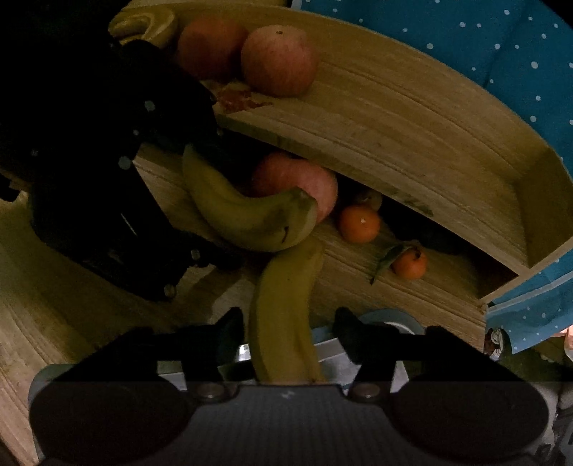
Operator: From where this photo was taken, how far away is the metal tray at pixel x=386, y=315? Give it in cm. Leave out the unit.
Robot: 17.3
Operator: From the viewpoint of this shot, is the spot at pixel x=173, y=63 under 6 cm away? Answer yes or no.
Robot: No.
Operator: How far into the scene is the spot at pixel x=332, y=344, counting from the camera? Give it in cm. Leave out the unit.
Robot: 16.4
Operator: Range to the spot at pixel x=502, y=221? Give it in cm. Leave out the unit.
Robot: 16.8
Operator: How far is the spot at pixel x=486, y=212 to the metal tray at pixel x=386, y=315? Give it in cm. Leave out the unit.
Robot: 11.7
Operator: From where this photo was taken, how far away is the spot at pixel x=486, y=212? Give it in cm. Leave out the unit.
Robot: 16.8
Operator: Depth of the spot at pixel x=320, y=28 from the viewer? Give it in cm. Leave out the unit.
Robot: 17.4
